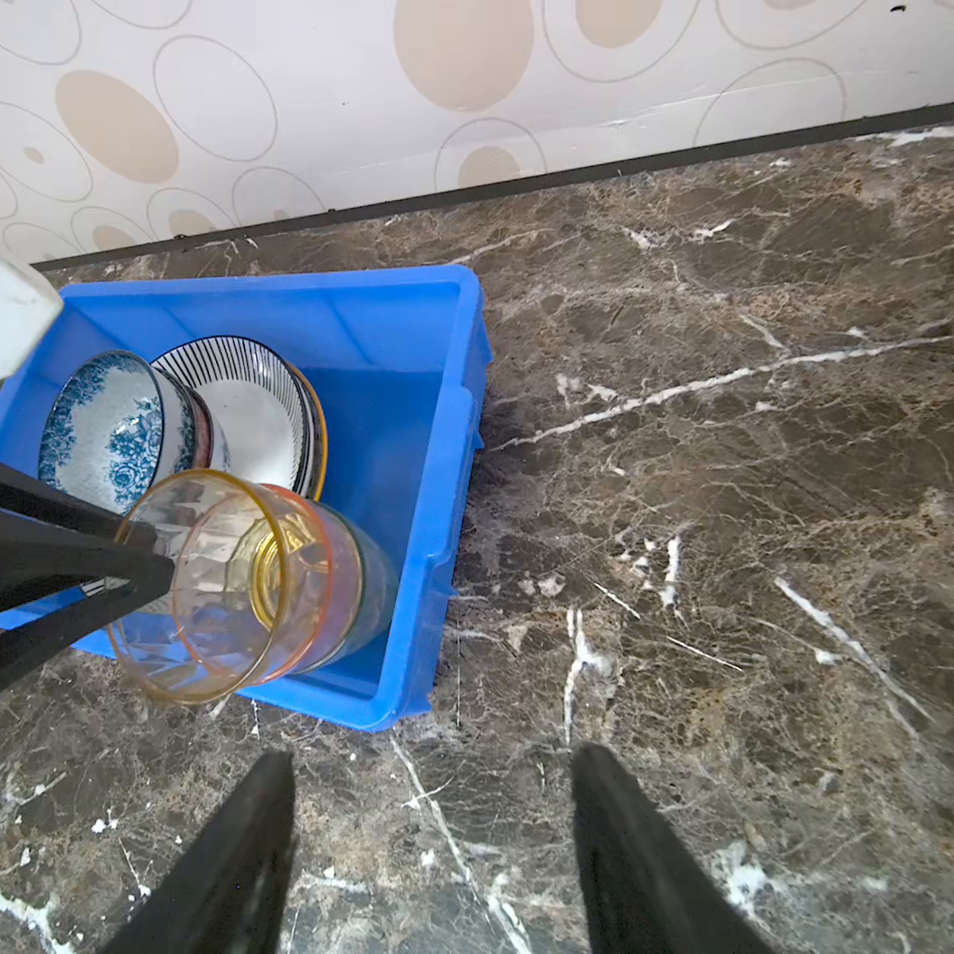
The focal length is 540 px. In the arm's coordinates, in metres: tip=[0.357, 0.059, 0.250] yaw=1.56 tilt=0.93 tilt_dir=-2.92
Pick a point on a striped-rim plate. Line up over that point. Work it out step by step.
Striped-rim plate: at (249, 395)
Spot straight below the gripper: (554, 745)
Error right in the picture ~ -0.205 m
Error up in the picture ~ 0.230 m
Picture right, in the arm's axes = (cos(yaw), sin(yaw)) = (cos(1.56), sin(1.56)) = (0.011, 1.000)
Picture up, in the arm's axes = (-sin(yaw), cos(yaw)) = (-1.000, 0.011)
Move = error right * picture right + error up * picture up = -0.205 * (0.011, 1.000) + 0.230 * (-1.000, 0.011) = (-0.232, -0.202) m
Goal = tip + move = (0.357, 0.059) + (-0.232, -0.202) = (0.125, -0.143) m
Length of the move = sqrt((-0.232)**2 + (-0.202)**2) = 0.308 m
Lined up before the move (within 0.02 m)? 0.308 >= 0.02, so no
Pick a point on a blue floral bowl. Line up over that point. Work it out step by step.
Blue floral bowl: at (110, 431)
Spot straight below the gripper: (554, 745)
Error right in the picture ~ -0.279 m
Error up in the picture ~ 0.187 m
Picture right, in the arm's axes = (cos(yaw), sin(yaw)) = (cos(1.56), sin(1.56)) = (0.011, 1.000)
Picture up, in the arm's axes = (-sin(yaw), cos(yaw)) = (-1.000, 0.011)
Move = error right * picture right + error up * picture up = -0.279 * (0.011, 1.000) + 0.187 * (-1.000, 0.011) = (-0.190, -0.277) m
Goal = tip + move = (0.357, 0.059) + (-0.190, -0.277) = (0.167, -0.218) m
Length of the move = sqrt((-0.190)**2 + (-0.277)**2) = 0.336 m
Lined up before the move (within 0.02 m)? 0.336 >= 0.02, so no
